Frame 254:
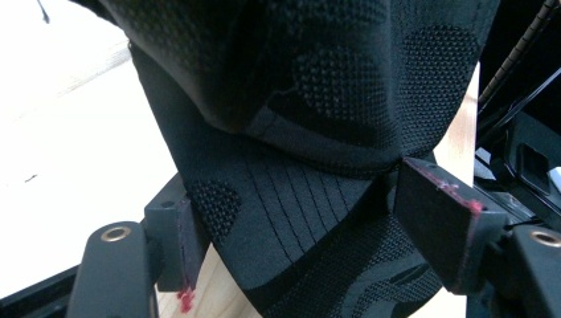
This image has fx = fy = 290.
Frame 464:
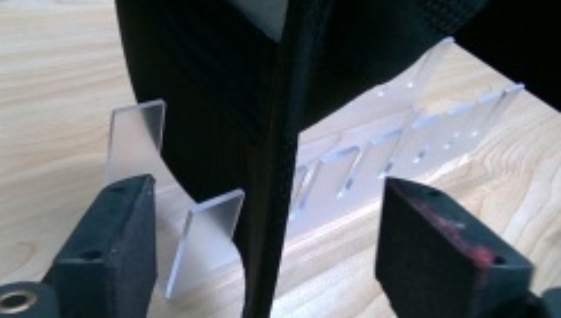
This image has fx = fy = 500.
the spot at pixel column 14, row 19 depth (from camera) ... 37 centimetres
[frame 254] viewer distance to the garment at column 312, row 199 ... 9 centimetres
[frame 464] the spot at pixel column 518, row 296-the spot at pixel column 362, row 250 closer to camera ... the spot at pixel column 518, row 296
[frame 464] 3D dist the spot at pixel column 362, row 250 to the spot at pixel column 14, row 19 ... 31 centimetres
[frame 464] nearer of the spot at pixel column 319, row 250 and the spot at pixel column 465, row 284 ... the spot at pixel column 465, row 284
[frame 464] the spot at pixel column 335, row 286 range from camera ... 27 centimetres
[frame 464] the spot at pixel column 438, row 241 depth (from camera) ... 8 centimetres
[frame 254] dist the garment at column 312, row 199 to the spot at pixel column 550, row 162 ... 93 centimetres
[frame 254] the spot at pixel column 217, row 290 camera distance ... 14 centimetres
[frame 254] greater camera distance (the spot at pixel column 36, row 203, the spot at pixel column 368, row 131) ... the spot at pixel column 36, row 203
